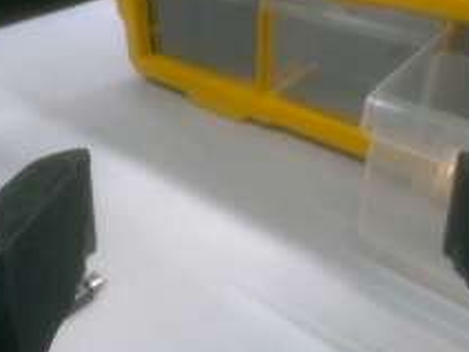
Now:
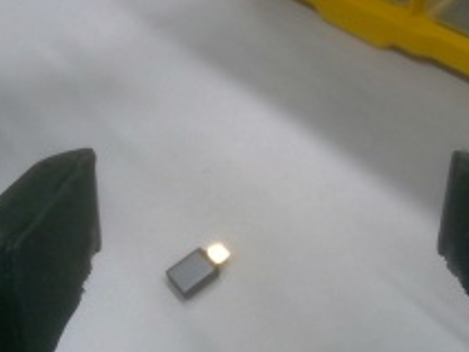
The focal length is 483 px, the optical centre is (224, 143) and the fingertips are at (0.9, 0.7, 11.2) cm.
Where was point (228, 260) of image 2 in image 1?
[101, 283]
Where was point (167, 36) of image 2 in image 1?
[60, 121]
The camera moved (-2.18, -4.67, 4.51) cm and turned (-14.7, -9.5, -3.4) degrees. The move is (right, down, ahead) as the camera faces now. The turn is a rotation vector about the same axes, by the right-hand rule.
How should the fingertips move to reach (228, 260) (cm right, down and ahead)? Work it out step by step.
Same point in image 1: (101, 283)
Lens distortion: small
Corrected for the turn = (101, 283) rotated by (14.7, 9.5, 3.4) degrees = (183, 148)
Parallax in y = 148 - 260 = -112 px
Pixels from centre = 148 - 143 = 5 px
Depth = (focal length * move down - pixels from centre * move ahead) / parallax = (483 * (-4.67) - 5 * 4.51) / (-112) = (-2255.61 - 22.55) / (-112) = -2278.16 / (-112) = 20.3 cm
Right of the camera = (x - centre x) * depth / focal length = (228 - 224) * 20.3 / 483 = 0.2 cm
Down from the camera = (y - centre y) * depth / focal length = (260 - 143) * 20.3 / 483 = 4.9 cm
Offset = (right, down, depth) - fingertips = (0.2, 4.9, 20.3) - (0.9, 0.7, 11.2) = (-0.7, 4.2, 9.1) cm
If I closed now, would that point be between the fingertips? no
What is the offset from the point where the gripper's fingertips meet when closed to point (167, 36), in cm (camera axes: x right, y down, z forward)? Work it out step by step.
Same point in image 1: (60, 121)
Lens distortion: small
Corrected for the turn = (60, 121) rotated by (14.7, 9.5, 3.4) degrees = (145, -12)
Parallax in y = -12 - 36 = -48 px
Pixels from centre = -12 - 143 = -155 px
Depth = (focal length * move down - pixels from centre * move ahead) / parallax = (483 * (-4.67) - (-155) * 4.51) / (-48) = (-2255.61 - (-699.05)) / (-48) = -1556.56 / (-48) = 32.4 cm
Right of the camera = (x - centre x) * depth / focal length = (167 - 224) * 32.4 / 483 = -3.8 cm
Down from the camera = (y - centre y) * depth / focal length = (36 - 143) * 32.4 / 483 = -7.2 cm
Offset = (right, down, depth) - fingertips = (-3.8, -7.2, 32.4) - (0.9, 0.7, 11.2) = (-4.7, -7.9, 21.2) cm
If I closed now, would that point be between the fingertips? no
